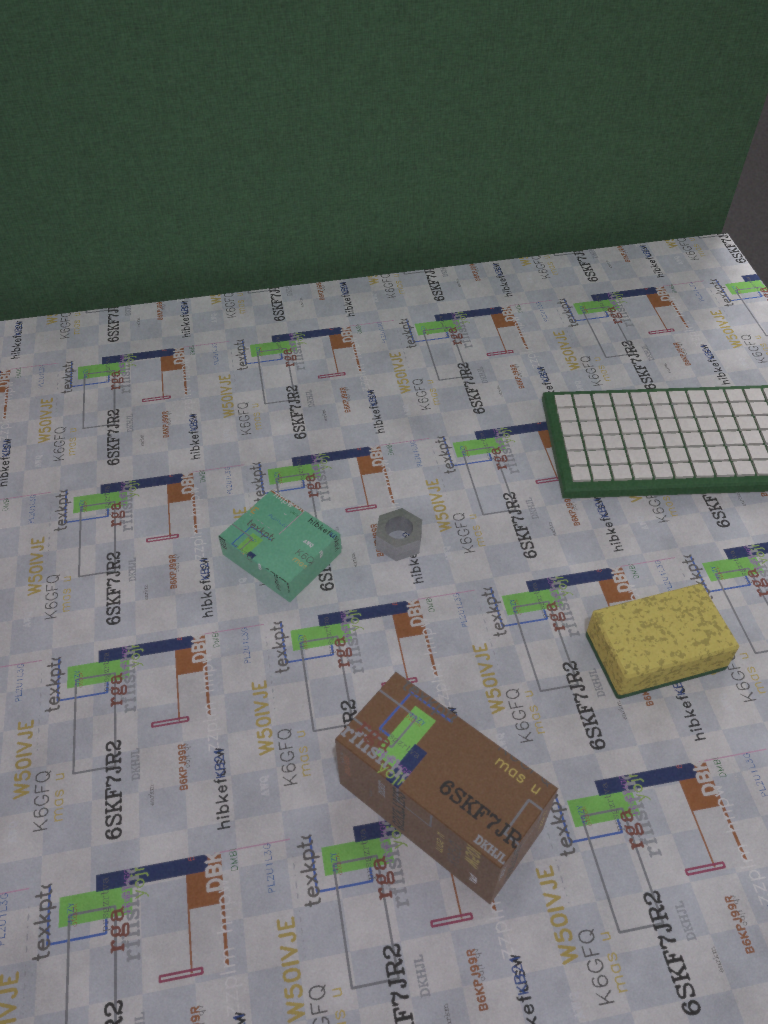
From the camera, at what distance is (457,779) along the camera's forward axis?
1.928 ft

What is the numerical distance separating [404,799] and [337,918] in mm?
99

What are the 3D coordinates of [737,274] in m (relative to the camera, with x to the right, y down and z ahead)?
(0.408, -0.274, 1.042)

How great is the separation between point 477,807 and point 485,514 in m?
0.312

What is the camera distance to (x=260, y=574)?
0.769 m

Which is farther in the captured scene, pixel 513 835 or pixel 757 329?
pixel 757 329

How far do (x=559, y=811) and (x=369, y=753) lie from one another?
0.517 feet

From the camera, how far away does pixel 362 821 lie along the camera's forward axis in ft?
2.133

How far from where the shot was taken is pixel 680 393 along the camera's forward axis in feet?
2.941

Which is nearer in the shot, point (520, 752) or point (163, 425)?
point (520, 752)

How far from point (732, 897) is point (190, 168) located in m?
0.821

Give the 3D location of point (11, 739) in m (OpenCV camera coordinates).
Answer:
(-0.285, 0.174, 0.691)

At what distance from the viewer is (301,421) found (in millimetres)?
900

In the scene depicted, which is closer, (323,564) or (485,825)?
(485,825)

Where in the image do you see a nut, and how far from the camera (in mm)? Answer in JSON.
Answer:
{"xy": [399, 524], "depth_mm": 807}

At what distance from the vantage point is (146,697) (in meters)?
0.712

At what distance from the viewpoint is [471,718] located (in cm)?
69.9

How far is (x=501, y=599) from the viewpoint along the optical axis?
30.20 inches
